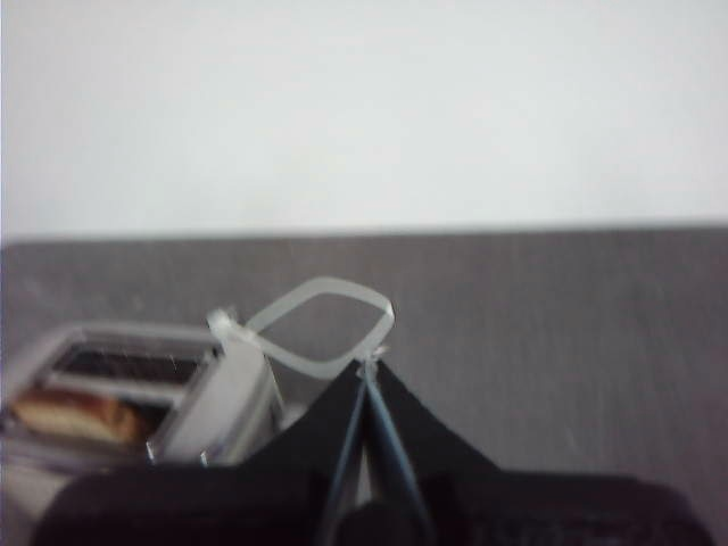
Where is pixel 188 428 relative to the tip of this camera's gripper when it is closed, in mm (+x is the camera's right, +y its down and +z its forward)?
(-141, 95, 261)

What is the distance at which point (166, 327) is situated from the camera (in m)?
0.771

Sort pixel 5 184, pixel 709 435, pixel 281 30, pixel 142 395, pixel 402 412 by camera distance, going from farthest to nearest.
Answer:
pixel 5 184 > pixel 281 30 > pixel 709 435 > pixel 142 395 > pixel 402 412

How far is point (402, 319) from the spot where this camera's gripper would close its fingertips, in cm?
58.9

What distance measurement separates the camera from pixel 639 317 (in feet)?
2.183

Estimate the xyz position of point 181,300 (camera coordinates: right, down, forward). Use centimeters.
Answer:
(-30.4, 4.7, 81.4)

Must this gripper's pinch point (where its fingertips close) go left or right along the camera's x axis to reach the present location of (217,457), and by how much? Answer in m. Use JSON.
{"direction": "left", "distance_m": 0.113}

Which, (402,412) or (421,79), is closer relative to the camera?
(402,412)

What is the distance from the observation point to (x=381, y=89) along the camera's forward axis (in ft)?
2.423

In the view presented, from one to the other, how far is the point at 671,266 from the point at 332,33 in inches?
22.71

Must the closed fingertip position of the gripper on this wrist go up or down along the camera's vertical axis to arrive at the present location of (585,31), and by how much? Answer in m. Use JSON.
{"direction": "up", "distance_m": 0.327}

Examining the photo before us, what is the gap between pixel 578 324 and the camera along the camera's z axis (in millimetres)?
670

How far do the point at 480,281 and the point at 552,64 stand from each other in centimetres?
31.0

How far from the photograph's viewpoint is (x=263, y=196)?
895 millimetres

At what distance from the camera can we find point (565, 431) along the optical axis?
0.554 meters

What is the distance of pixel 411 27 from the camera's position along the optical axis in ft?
2.231

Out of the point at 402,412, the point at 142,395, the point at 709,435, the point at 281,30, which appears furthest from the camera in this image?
the point at 281,30

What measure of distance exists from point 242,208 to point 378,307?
34.0 centimetres

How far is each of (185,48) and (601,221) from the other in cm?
68.2

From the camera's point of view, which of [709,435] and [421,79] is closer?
[709,435]

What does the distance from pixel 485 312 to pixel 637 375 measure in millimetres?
200

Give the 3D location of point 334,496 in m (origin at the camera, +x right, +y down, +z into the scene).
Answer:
(-0.006, 0.036, 0.081)

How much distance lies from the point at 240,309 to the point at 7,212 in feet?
1.949

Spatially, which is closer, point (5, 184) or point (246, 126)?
point (246, 126)

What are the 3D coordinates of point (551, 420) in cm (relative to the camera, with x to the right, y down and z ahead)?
(19.6, 16.4, 56.7)

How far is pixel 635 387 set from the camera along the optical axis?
1.923 feet

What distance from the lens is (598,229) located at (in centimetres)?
82.6
